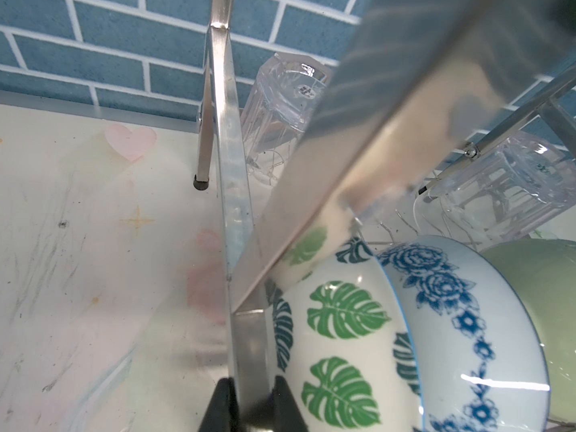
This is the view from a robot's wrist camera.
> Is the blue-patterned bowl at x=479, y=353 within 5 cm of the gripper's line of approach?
No
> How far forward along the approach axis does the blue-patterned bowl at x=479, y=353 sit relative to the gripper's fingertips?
The approach-axis offset between the TCP and the blue-patterned bowl at x=479, y=353 is 1.7 cm.
